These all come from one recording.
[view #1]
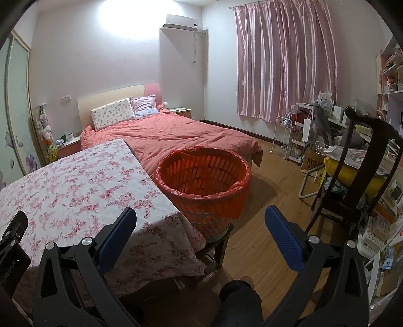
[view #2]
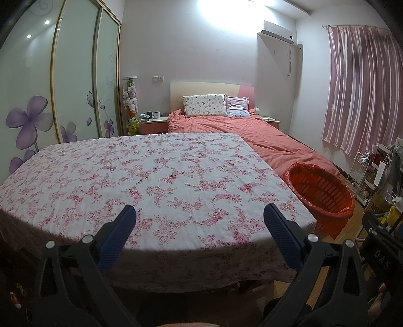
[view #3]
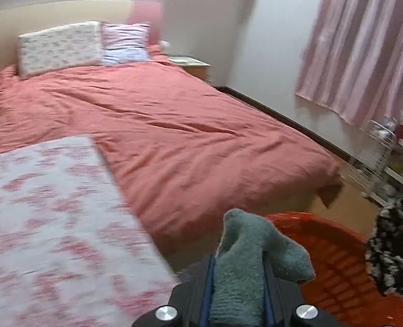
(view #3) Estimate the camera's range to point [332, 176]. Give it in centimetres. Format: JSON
{"value_cm": 120.3}
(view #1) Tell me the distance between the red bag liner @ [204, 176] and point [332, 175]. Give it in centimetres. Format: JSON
{"value_cm": 83.7}
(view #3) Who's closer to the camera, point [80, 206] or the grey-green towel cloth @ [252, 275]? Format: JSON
{"value": "grey-green towel cloth @ [252, 275]"}
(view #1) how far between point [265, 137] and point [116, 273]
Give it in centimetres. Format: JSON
{"value_cm": 282.0}
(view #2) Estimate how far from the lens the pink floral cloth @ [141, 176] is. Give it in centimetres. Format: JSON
{"value_cm": 39.7}
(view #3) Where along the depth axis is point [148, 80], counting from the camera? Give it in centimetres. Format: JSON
{"value_cm": 176.1}
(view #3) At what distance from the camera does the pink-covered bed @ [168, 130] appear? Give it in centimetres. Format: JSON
{"value_cm": 118.1}
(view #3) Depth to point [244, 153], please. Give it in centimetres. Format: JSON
{"value_cm": 106.2}
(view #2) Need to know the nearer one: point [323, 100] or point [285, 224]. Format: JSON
{"value": "point [285, 224]"}
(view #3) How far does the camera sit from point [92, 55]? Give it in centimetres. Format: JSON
{"value_cm": 192.8}
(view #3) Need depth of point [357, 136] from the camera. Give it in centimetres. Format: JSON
{"value_cm": 224.2}
